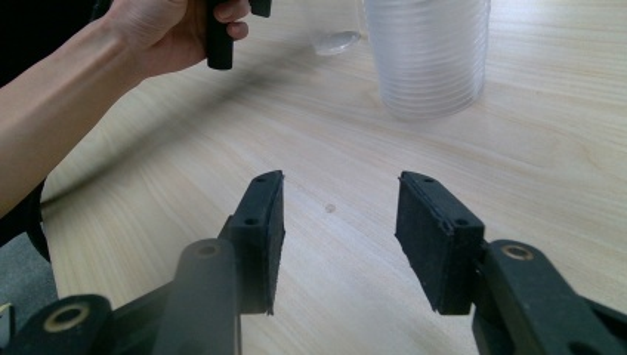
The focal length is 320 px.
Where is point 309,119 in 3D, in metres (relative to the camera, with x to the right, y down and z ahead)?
(-0.002, -0.045, 0.251)

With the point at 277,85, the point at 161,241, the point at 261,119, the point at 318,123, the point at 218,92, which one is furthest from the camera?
the point at 218,92

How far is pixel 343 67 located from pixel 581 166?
0.637ft

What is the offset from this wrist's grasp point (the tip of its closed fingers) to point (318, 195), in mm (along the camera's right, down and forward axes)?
(-5, 5, 82)

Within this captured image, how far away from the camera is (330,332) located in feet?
0.46

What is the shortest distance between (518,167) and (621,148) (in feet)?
0.15

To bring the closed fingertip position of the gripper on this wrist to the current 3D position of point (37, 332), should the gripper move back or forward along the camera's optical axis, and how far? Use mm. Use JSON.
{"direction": "back", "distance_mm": 61}

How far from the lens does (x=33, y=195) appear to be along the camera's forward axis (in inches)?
11.58

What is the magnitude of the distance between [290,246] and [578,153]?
0.507 ft

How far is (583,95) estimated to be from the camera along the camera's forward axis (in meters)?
0.18

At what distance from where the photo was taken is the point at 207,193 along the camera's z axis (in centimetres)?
22.8

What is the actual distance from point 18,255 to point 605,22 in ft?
6.80

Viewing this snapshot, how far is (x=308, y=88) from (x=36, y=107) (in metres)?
0.21

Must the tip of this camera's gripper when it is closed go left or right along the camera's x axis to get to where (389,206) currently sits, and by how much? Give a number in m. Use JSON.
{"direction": "right", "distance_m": 0.033}

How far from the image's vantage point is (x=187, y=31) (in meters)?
0.28

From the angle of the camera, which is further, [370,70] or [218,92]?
[218,92]

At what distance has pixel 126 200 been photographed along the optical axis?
9.97 inches

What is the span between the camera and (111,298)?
7.45 inches

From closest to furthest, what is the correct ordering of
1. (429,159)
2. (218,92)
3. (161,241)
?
(429,159) < (161,241) < (218,92)

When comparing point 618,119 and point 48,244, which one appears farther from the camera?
point 48,244

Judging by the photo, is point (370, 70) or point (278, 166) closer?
point (278, 166)

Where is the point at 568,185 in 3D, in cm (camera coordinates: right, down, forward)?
(12.0, 0.4, 15.0)

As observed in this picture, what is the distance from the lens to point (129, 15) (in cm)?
24.7

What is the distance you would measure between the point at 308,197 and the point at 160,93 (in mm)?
282

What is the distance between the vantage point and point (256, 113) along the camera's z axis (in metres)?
0.28

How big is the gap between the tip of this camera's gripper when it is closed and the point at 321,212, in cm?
7.4

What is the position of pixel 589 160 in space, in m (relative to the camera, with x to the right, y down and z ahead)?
(0.135, -0.008, 0.155)
